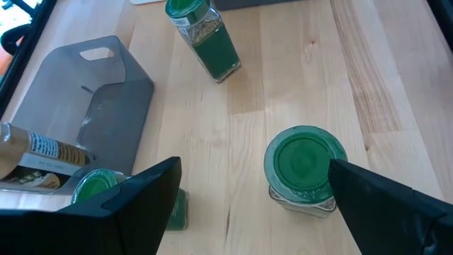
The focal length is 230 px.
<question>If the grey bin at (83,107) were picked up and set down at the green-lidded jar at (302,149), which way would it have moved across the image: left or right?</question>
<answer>right</answer>
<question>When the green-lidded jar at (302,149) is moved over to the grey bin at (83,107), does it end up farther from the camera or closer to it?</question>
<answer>farther</answer>
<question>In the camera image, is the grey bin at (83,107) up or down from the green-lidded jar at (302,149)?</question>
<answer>up</answer>
